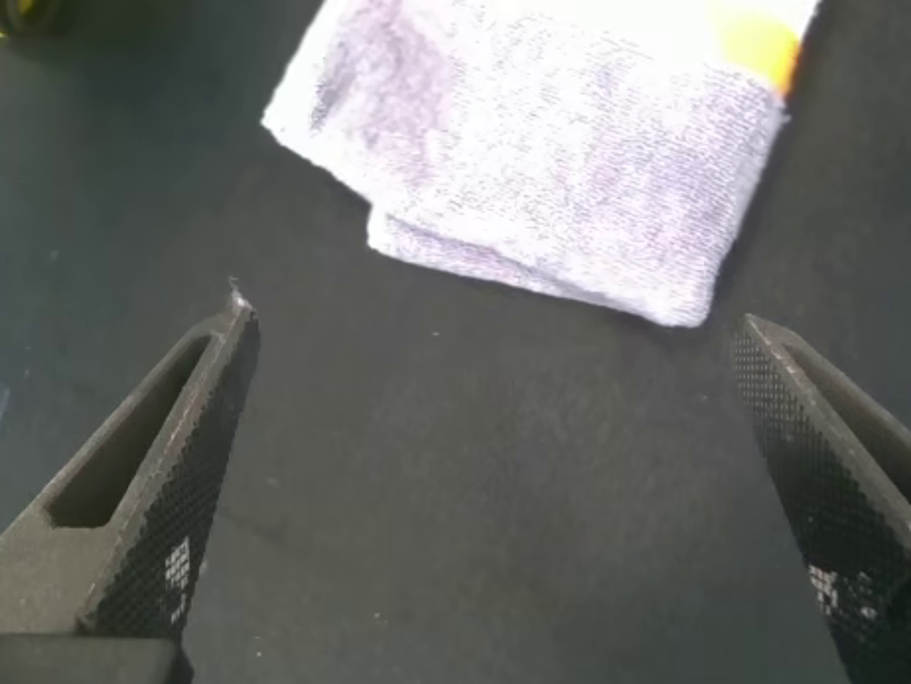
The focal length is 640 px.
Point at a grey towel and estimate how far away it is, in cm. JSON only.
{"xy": [551, 144], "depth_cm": 22.7}
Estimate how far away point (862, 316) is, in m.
0.26
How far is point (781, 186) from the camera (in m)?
0.26
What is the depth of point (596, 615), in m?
0.28
